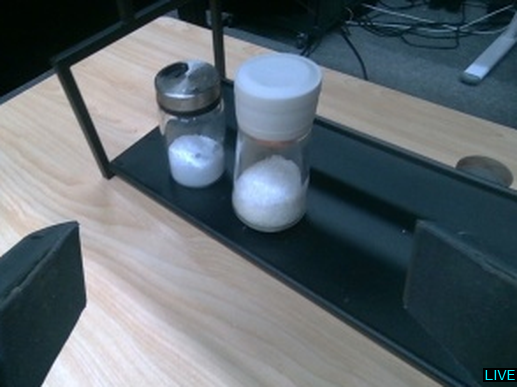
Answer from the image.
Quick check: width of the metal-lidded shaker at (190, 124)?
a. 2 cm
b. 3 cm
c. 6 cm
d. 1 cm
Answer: c.
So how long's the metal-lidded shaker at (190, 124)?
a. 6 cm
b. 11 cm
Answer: b.
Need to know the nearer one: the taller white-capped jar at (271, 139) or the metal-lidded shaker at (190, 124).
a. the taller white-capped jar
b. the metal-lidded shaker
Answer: a.
